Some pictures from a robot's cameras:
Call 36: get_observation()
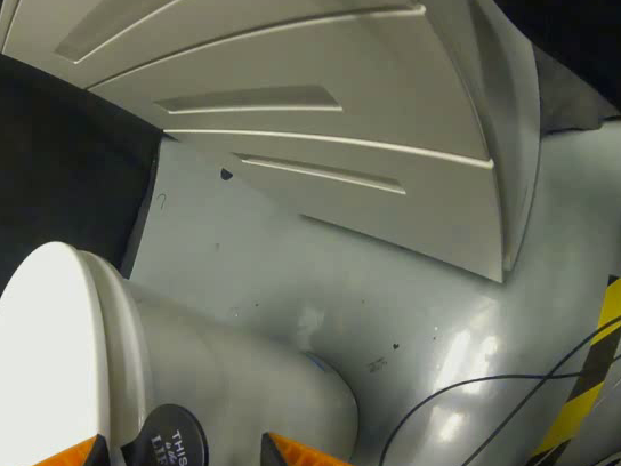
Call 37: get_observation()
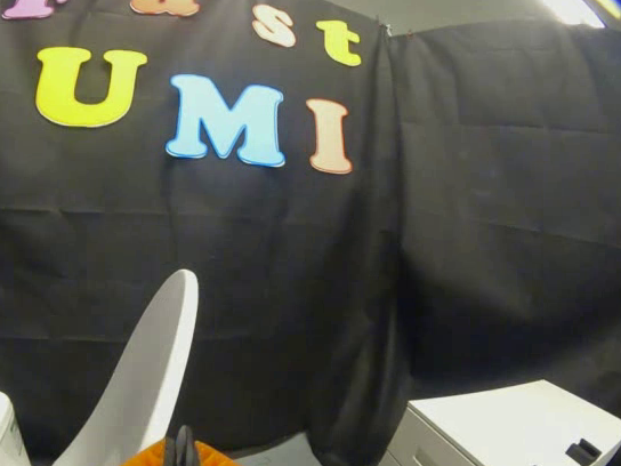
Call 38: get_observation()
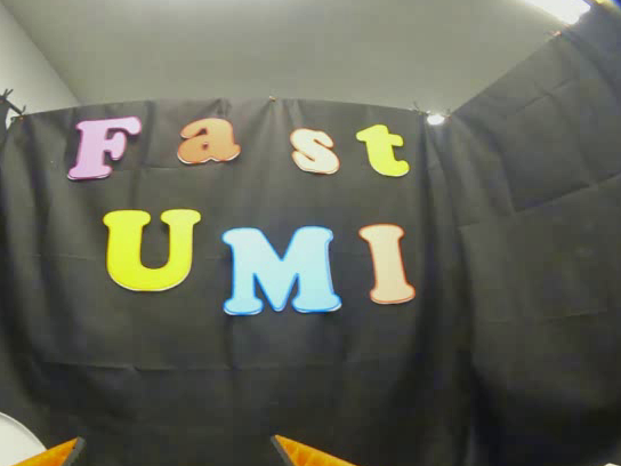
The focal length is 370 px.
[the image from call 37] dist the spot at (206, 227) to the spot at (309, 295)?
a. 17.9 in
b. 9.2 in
a
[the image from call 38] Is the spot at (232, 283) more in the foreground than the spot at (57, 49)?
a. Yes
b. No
a
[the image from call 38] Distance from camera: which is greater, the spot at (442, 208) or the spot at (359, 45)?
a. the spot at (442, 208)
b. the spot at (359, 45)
b
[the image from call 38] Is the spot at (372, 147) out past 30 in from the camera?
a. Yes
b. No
a
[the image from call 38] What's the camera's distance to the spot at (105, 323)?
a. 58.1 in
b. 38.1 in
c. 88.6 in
b
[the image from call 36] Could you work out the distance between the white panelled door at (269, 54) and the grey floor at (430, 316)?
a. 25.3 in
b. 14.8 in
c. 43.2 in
b
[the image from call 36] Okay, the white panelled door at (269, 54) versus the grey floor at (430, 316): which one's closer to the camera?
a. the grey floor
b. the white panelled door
b
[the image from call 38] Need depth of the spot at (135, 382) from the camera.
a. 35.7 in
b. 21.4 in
a
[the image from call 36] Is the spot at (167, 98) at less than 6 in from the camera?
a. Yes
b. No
b
